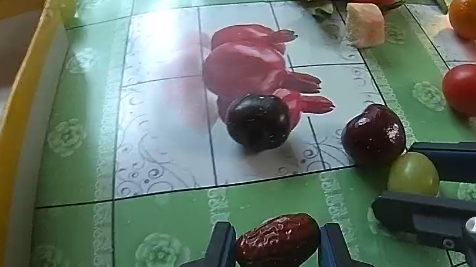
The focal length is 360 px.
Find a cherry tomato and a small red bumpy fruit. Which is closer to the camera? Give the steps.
Cherry tomato: pixel (470, 88), depth ~ 17.7 cm
Small red bumpy fruit: pixel (268, 252), depth ~ 11.0 cm
Comparison: 11.0 < 17.7
Answer: small red bumpy fruit
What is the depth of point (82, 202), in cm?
14.4
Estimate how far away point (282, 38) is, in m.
0.215
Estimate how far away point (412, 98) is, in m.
0.197
